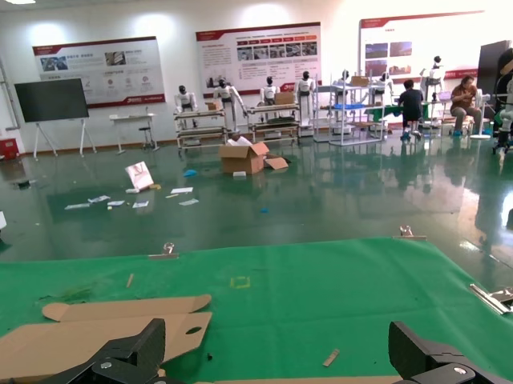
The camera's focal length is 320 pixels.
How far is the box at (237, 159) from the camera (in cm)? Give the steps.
Physical size ~ 60.0 cm
Edge pixels: (221, 161), (263, 157)
Size in pixels = sqrt((263 - 221)**2 + (161 - 157)**2) = 42 px
Depth = focal length * physical size / size in pixels = 320 * 60.0 / 42 = 457.1 cm
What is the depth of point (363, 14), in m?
6.079
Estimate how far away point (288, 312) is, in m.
0.534
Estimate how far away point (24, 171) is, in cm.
585.1
